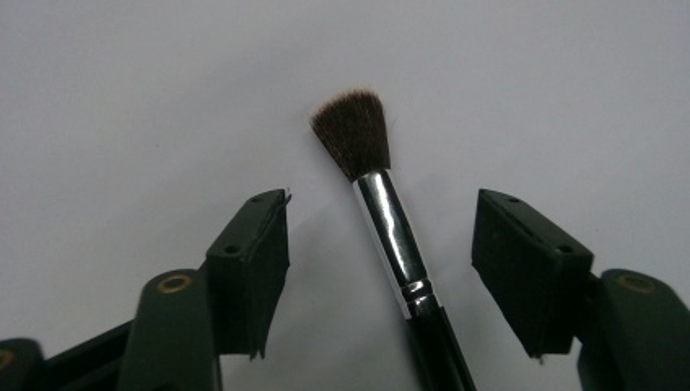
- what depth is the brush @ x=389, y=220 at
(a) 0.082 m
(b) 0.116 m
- b
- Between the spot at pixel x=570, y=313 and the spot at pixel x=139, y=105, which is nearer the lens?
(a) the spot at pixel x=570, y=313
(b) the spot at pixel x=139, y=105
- a
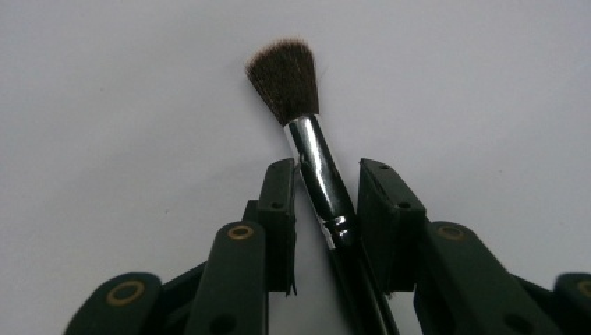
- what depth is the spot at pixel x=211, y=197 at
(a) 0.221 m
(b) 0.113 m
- b
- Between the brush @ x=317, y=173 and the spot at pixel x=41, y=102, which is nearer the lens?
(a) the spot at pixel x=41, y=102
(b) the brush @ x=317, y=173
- b
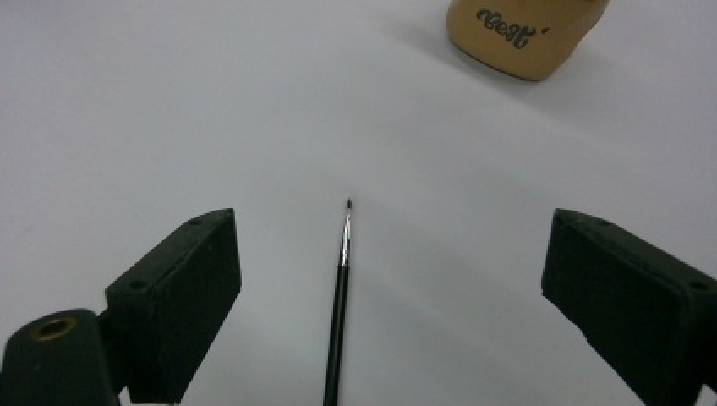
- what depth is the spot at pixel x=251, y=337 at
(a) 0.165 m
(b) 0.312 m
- a
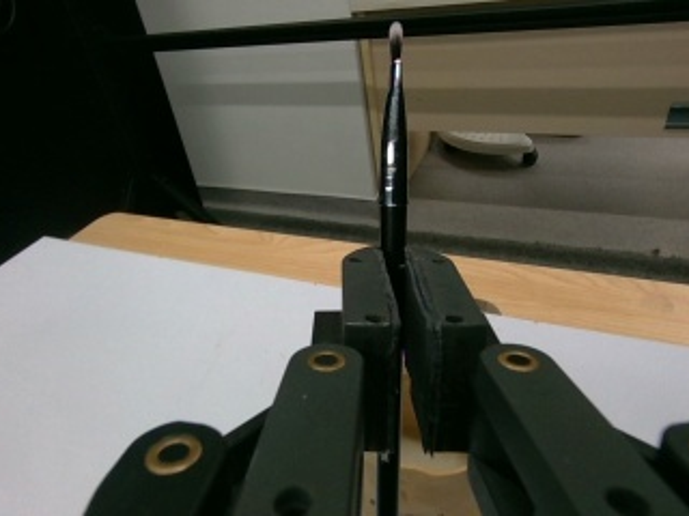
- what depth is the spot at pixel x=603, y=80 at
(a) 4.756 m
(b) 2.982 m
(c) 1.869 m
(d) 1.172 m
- d
